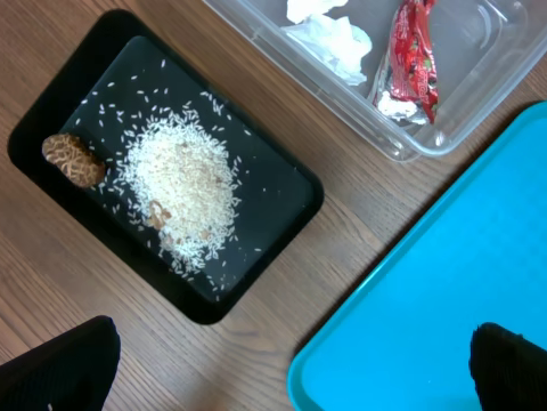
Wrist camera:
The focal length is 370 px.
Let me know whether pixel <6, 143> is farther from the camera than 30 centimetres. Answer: Yes.
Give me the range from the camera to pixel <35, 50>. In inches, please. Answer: I'd estimate 15.8 inches.
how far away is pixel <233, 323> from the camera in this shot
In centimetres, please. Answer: The camera is 40.1 centimetres from pixel <233, 323>.
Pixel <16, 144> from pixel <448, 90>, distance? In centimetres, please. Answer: That's roughly 43.2 centimetres.
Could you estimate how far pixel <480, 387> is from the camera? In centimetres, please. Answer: 8.9 centimetres, roughly.
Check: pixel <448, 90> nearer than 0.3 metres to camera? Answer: No.
